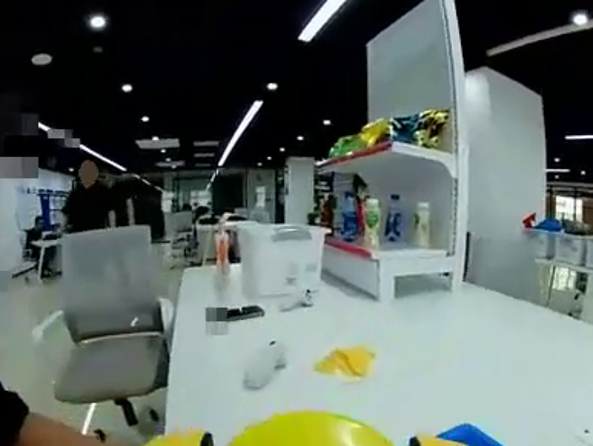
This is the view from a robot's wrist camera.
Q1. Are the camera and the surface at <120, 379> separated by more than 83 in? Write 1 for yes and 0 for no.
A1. 0

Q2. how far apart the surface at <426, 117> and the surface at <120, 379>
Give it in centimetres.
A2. 149.6

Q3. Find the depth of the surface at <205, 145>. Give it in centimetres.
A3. 642.0

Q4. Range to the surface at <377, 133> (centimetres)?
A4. 123.2

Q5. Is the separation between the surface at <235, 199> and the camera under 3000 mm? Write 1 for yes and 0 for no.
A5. 0

